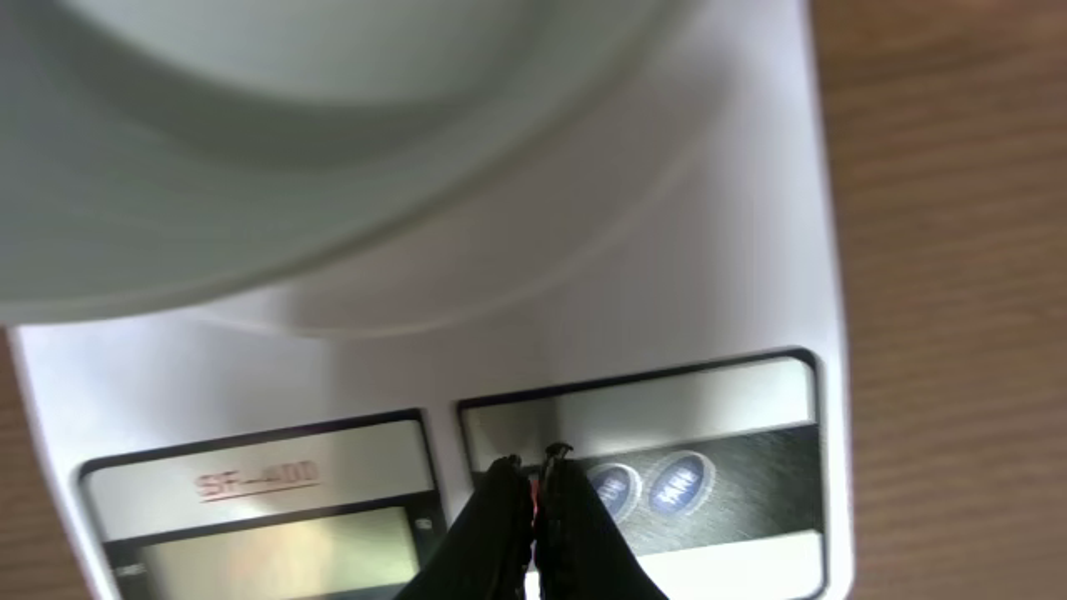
Input: To push the scale located at column 264, row 457 off the farther of the photo's left and right edges, which side of it do I poke, right or left?
Output: left
Input: Would the scale located at column 264, row 457 sit on the right once the photo is rotated through 180 degrees?
Output: yes
